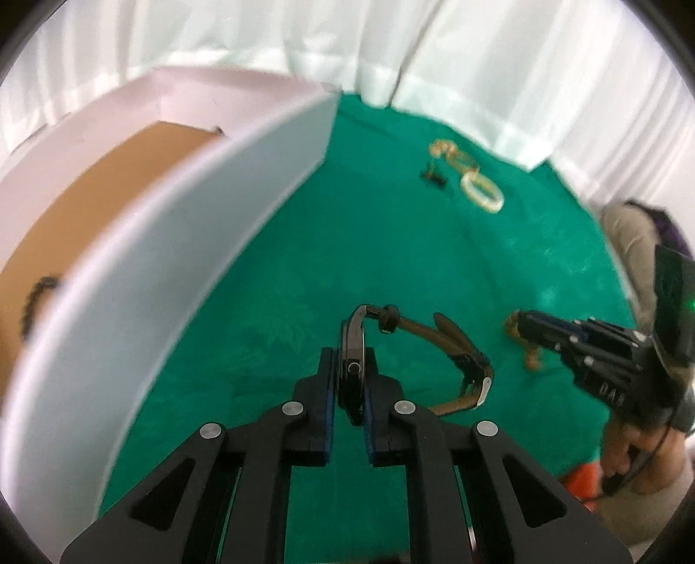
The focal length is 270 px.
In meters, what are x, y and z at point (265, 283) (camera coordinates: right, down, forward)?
(-0.058, -0.003, 0.193)

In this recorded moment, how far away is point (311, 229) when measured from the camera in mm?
233

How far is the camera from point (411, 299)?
0.708 ft

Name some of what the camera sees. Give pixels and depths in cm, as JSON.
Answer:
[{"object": "green worktop", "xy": [391, 242], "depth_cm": 24.7}, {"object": "watch", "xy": [353, 369], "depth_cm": 8.9}]

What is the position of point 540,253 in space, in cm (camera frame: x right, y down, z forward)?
(28.8, -4.9, 31.5)

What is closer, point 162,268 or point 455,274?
point 162,268

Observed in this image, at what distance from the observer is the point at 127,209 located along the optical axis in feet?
0.647

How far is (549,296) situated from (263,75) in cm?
43.7

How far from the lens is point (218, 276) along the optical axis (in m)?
0.184

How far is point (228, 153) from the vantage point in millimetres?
127

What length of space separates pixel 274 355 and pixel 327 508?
10.3cm

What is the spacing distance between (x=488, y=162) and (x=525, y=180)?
0.124 meters

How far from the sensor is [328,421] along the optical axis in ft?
0.245

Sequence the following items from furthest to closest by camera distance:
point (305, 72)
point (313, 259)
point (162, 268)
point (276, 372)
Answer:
point (305, 72)
point (313, 259)
point (276, 372)
point (162, 268)

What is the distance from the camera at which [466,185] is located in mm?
347

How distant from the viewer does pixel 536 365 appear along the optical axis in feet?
0.676

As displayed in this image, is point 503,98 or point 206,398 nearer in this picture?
point 206,398

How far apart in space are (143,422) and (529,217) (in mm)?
538
